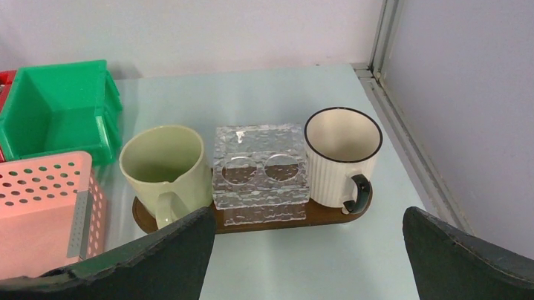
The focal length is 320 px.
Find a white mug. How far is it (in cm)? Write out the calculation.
Position in the image: (342, 131)
Edge pixels: (327, 207), (349, 108)
Apparent span = sqrt((349 - 327)**2 + (207 - 108)**2) = 101 px
Real span ~ 12.1 cm
Distance from the camera = focal length * real span / apparent span = 320 * 12.1 / 101 = 38.3 cm
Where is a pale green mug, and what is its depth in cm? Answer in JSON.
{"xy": [165, 167], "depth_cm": 38.7}
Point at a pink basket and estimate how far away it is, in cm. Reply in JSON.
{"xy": [49, 201], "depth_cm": 40.7}
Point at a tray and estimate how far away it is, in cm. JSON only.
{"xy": [322, 215], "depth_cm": 40.0}
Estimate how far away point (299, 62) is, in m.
0.679
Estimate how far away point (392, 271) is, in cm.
38.7
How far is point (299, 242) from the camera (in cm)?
40.5
